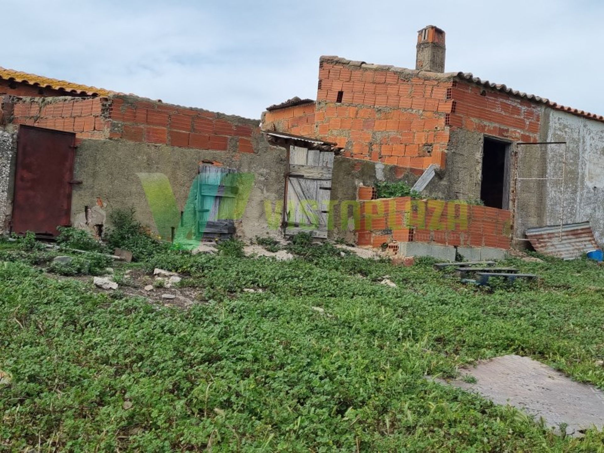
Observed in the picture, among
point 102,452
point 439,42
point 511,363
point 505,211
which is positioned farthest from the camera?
point 439,42

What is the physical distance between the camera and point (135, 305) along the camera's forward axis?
5.93 metres

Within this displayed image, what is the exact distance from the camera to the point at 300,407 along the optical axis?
4086 mm

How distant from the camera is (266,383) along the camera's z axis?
4441 millimetres

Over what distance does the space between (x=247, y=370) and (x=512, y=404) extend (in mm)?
1969

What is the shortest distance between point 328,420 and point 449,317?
323 centimetres

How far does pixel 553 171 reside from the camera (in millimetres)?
15945

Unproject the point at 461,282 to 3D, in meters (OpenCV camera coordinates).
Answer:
(2.48, 0.87, 9.90)

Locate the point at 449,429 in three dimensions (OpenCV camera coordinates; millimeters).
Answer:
(927, 1280, 4027)

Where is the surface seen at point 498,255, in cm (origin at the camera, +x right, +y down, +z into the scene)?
(385, 56, 1254)

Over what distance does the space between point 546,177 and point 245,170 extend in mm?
8362

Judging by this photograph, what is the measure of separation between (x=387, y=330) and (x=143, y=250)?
15.7ft

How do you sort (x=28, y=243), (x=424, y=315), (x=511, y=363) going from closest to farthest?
(x=511, y=363), (x=424, y=315), (x=28, y=243)

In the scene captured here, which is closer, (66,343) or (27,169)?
(66,343)

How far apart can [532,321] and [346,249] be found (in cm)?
469

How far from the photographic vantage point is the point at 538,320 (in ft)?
24.3

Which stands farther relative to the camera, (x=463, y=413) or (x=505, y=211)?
(x=505, y=211)

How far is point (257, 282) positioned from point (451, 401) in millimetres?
3892

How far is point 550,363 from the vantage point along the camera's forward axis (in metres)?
5.80

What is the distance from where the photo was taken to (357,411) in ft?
13.5

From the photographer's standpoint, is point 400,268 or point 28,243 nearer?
point 28,243

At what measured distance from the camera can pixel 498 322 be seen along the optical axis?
22.7 feet

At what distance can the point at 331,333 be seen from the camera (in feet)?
18.9
